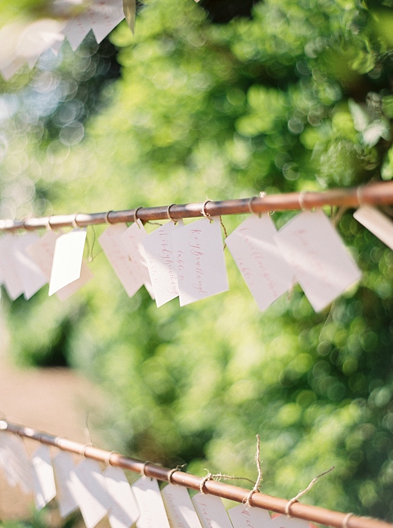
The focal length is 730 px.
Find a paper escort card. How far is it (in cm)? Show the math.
Location: (317, 257)
Opposite edges: (296, 216), (336, 296)
Apparent size = sqrt((336 - 296)^2 + (296 - 216)^2) = 89 px
Physical size ≈ 8.3 cm
Distance = focal length * physical size / apparent size = 730 * 8.3 / 89 = 68.1 cm
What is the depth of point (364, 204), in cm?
65.1
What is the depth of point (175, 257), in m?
0.804
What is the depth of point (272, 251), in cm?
72.0
